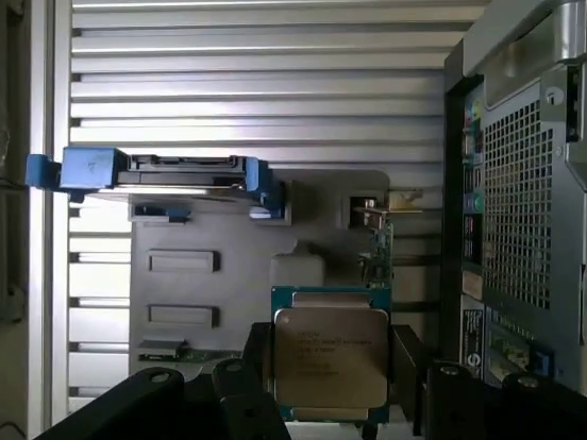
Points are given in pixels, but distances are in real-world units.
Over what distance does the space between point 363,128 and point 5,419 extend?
1.432 meters

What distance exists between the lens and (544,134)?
0.215 meters

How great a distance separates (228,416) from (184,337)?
29.3cm

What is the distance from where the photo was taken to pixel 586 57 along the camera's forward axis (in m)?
0.191

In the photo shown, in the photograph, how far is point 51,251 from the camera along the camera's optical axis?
0.380 m

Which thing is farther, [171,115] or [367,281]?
[171,115]

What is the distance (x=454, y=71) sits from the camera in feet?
1.039

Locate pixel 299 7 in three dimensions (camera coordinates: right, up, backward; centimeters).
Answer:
(0.5, 18.3, -35.8)

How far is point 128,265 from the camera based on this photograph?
36.7 centimetres

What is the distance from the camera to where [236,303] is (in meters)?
0.353

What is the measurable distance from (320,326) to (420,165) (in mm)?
249

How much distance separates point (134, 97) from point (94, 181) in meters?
0.193

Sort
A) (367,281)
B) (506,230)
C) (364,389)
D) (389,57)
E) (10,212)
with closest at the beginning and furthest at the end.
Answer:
(364,389)
(506,230)
(367,281)
(389,57)
(10,212)

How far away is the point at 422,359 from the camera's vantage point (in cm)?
11.5

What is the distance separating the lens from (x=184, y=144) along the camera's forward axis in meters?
0.365

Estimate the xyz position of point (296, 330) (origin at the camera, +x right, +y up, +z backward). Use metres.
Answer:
(0.001, -0.036, -0.138)

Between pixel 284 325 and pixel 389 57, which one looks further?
pixel 389 57

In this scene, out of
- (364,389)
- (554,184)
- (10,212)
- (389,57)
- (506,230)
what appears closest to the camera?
(364,389)

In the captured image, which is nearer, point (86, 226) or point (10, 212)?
point (86, 226)

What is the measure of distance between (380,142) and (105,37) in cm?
26.0

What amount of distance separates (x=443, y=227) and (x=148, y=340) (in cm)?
26.4

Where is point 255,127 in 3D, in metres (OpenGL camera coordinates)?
(-0.032, 0.080, -0.361)

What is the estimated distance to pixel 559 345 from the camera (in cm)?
19.9
